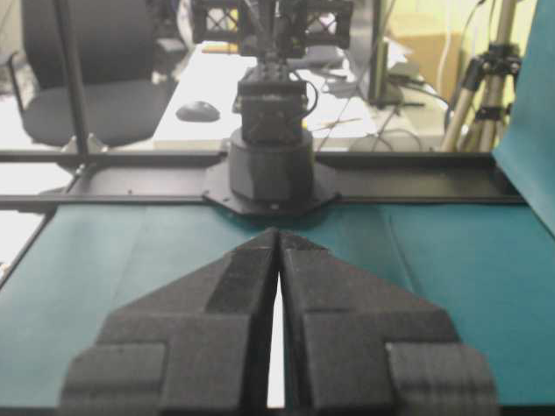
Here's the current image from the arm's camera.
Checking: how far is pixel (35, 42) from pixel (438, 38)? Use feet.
5ft
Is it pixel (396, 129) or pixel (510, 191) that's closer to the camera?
pixel (510, 191)
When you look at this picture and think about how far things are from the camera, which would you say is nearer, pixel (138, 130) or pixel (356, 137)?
pixel (356, 137)
